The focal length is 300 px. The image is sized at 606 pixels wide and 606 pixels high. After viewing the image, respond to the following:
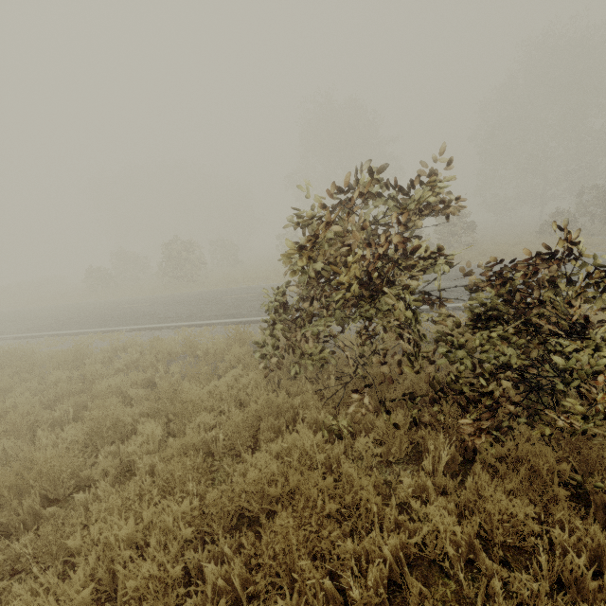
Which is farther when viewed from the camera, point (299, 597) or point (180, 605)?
point (180, 605)

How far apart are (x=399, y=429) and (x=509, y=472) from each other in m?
1.13

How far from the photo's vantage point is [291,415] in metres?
4.70

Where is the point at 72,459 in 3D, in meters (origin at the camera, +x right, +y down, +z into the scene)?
(-3.11, 2.11, 4.08)

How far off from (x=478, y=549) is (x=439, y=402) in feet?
5.14

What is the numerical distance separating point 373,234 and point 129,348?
7.14 meters

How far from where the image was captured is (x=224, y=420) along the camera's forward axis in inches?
189

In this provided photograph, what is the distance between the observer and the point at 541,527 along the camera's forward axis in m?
2.64

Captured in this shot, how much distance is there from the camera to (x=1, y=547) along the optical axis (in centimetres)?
328

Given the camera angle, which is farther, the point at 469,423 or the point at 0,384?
the point at 0,384

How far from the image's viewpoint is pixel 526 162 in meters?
31.1

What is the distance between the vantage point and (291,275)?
372cm

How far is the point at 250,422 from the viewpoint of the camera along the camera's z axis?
174 inches

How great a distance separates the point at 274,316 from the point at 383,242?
2.14m

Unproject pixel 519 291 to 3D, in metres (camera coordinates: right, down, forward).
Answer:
(2.23, -0.12, 3.12)

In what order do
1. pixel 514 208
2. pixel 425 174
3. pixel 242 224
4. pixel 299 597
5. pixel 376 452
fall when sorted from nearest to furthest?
pixel 299 597, pixel 376 452, pixel 425 174, pixel 514 208, pixel 242 224

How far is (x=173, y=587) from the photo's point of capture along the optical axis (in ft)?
8.70

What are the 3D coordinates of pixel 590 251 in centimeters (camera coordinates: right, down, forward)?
(1385, -249, 1460)

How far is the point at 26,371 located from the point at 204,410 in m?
5.95

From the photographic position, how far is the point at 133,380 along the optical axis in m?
6.46

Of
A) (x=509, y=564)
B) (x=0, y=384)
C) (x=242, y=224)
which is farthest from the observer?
(x=242, y=224)

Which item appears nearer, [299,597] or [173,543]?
[299,597]
